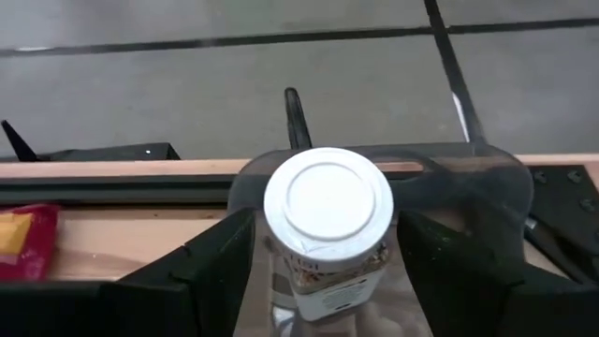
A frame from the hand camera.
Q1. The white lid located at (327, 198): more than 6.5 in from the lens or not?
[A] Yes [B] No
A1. [B]

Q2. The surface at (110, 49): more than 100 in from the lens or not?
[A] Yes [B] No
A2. [B]

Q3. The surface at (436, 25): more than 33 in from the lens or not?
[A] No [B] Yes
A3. [B]

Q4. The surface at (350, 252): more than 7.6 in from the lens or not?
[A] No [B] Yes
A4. [A]

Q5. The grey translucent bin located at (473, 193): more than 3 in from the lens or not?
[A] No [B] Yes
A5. [B]

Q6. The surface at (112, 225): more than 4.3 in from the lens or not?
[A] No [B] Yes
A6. [B]

